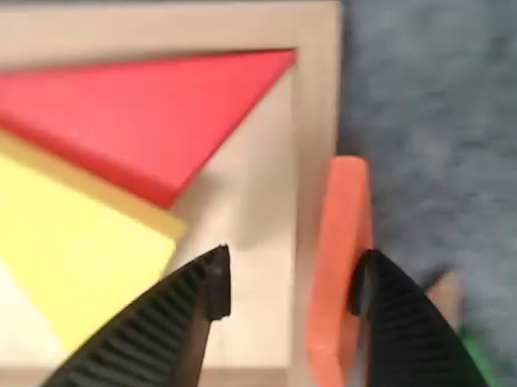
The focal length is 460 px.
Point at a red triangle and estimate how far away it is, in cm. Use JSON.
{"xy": [137, 113], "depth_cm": 11.8}
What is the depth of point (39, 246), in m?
0.125
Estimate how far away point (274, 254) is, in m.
0.137
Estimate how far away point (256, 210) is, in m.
0.131
